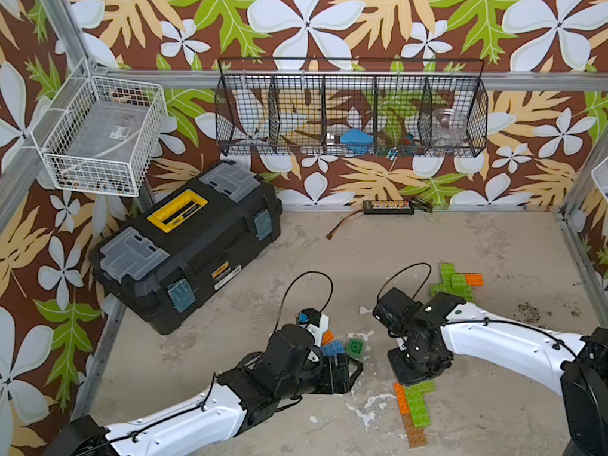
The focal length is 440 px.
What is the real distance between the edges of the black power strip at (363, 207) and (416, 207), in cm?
14.8
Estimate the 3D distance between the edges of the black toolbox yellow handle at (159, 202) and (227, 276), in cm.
22.5
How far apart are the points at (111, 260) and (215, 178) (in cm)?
29.8
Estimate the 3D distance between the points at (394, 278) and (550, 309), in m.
0.520
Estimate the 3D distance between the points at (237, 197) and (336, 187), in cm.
32.2
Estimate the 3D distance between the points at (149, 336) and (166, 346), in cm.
4.7
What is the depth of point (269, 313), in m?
1.021
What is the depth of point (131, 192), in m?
0.824
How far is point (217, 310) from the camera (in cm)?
102.9
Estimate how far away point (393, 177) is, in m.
1.191
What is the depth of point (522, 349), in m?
0.531
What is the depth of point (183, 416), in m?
0.527
